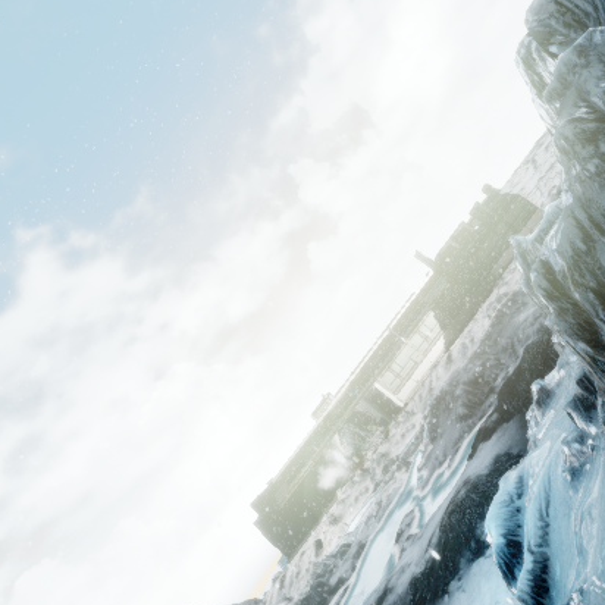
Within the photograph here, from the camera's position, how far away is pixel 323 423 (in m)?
39.1

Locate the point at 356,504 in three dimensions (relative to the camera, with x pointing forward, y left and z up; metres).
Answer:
(30.28, -3.57, -12.57)

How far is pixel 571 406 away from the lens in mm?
6605

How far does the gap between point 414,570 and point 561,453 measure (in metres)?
6.88

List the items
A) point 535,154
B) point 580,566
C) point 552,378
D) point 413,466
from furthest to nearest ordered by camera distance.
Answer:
1. point 535,154
2. point 413,466
3. point 552,378
4. point 580,566

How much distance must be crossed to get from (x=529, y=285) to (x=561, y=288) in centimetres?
453

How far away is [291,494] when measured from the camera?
120 feet

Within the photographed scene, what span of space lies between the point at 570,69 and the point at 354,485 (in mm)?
30612

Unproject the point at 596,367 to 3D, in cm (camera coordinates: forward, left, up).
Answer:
(467, -305, -66)

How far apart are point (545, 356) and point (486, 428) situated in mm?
2911

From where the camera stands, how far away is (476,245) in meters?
35.4

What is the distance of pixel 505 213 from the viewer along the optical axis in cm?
3474

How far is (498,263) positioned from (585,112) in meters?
32.4

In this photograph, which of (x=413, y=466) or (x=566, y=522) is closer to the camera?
(x=566, y=522)

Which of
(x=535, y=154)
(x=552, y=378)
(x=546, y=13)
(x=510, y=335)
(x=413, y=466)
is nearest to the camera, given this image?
(x=546, y=13)

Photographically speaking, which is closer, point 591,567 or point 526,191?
point 591,567

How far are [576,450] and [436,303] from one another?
96.6ft

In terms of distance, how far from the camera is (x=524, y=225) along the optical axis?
34.4m

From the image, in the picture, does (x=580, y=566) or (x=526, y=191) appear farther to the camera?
(x=526, y=191)

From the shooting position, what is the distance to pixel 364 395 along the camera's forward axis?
36.3m

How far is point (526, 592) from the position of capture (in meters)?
6.81

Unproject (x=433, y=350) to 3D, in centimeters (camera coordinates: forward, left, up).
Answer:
(3520, -1014, -351)

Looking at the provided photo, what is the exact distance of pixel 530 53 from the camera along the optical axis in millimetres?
6487
